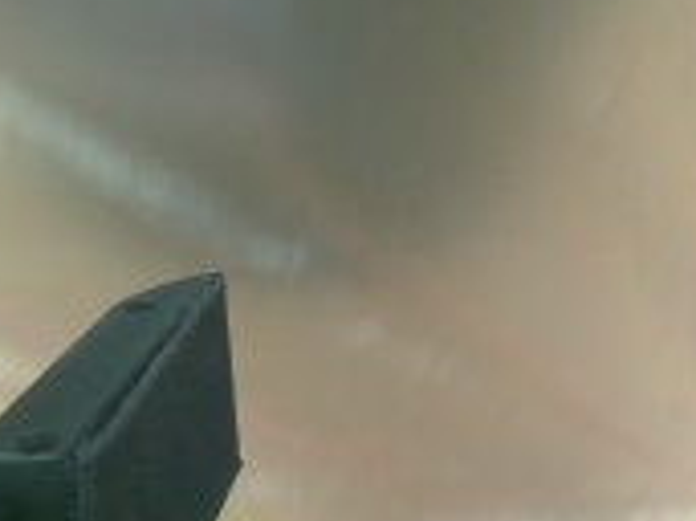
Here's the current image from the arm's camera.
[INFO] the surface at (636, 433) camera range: 22.9 centimetres
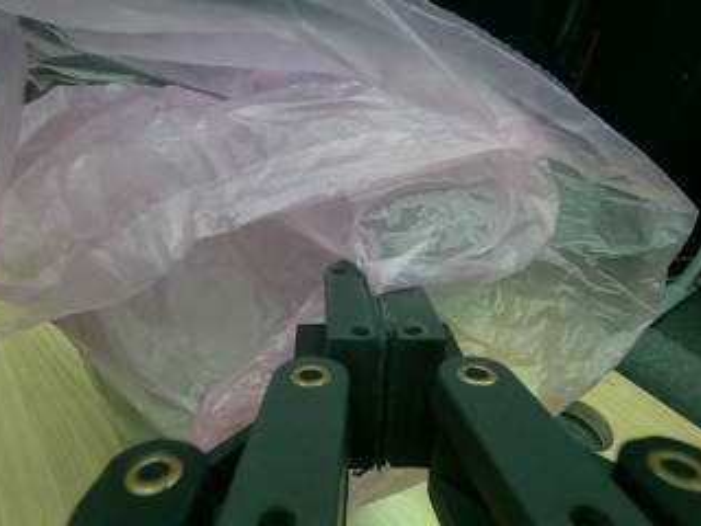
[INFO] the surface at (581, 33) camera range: 169.3 centimetres
